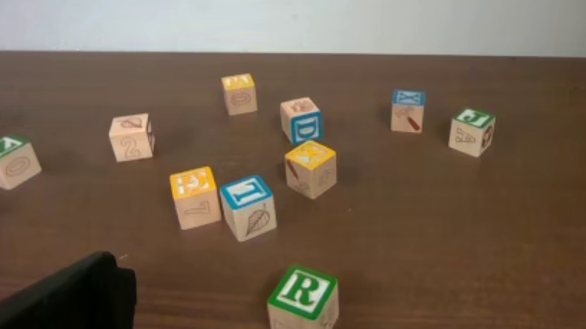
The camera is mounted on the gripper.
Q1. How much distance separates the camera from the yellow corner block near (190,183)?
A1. Roughly 0.342 metres.

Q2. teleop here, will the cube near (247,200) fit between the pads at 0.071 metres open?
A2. Yes.

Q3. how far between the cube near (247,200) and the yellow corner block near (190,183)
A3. Roughly 0.049 metres.

